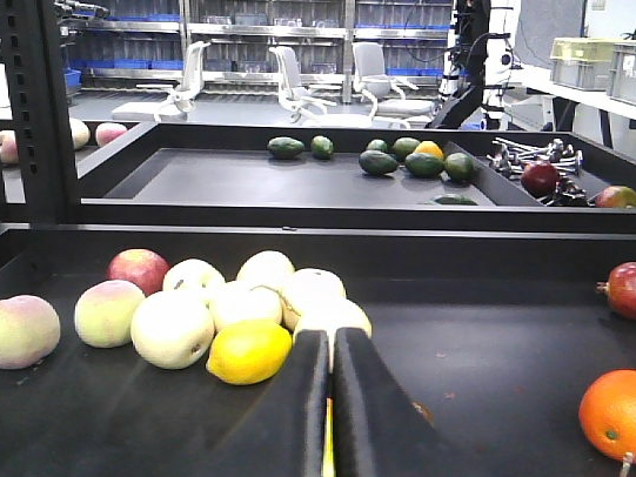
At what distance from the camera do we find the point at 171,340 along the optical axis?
1.996 feet

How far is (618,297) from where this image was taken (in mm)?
745

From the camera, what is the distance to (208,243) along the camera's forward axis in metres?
0.844

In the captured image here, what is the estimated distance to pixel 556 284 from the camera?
86.0cm

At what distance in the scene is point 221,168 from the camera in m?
1.417

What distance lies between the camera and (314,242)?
84.5cm

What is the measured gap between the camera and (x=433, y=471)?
0.231 ft

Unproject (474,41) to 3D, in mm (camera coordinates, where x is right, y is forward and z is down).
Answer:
(616, 2278, -778)

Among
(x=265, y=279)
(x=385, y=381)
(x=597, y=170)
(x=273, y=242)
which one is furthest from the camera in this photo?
(x=597, y=170)

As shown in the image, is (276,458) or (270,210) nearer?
(276,458)

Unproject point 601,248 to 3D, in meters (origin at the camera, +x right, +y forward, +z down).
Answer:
(0.414, 0.850, 0.015)

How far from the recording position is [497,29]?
2239 millimetres

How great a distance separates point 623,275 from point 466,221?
0.854 ft

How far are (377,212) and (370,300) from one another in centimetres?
19.2

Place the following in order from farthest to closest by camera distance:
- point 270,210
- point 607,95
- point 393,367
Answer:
point 607,95, point 270,210, point 393,367

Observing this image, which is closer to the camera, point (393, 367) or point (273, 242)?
point (393, 367)

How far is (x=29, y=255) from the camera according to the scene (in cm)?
84.2

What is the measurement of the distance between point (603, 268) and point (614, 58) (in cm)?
184.5

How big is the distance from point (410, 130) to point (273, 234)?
87.4cm

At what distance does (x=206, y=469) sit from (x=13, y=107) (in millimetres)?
868

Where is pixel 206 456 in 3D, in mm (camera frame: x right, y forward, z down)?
(-98, 519, 191)

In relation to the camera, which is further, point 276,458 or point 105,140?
point 105,140

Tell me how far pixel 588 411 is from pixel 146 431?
40.1cm
